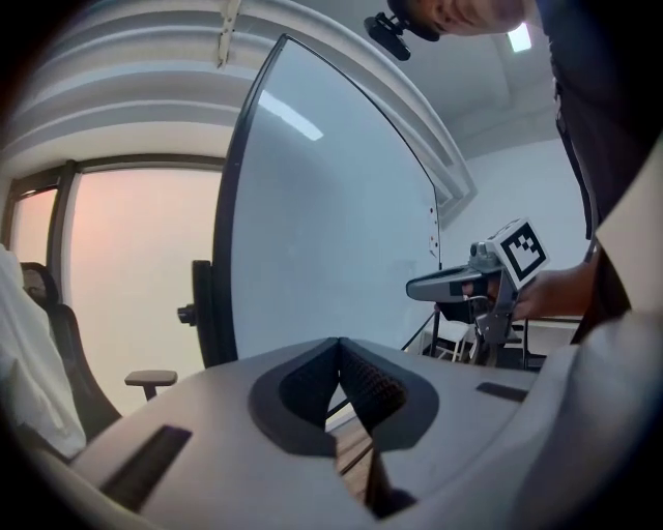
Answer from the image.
Estimate the distance from the camera to the surface at 466,306. Answer in centimeters. Just the number. Answer: 19.5
The surface at 375,331 vs the surface at 251,210, which is nearer the lens? Answer: surface at 251,210
what depth is the surface at 266,322 at
Answer in centimeters. Just the number. Answer: 18.5
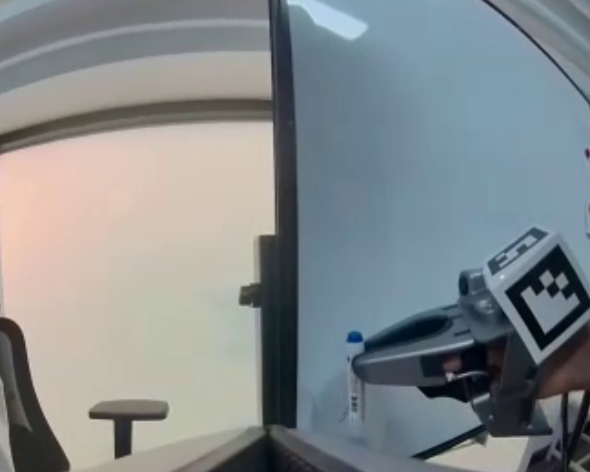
Estimate the distance from the camera to the surface at 190,266. Answer in centimeters. Just the number. Answer: 104.8
The surface at 93,212 vs the surface at 348,423, which is nearer the lens? Answer: surface at 348,423
what depth is the surface at 20,243 at
Answer in centimeters. Just the number. Answer: 88.0
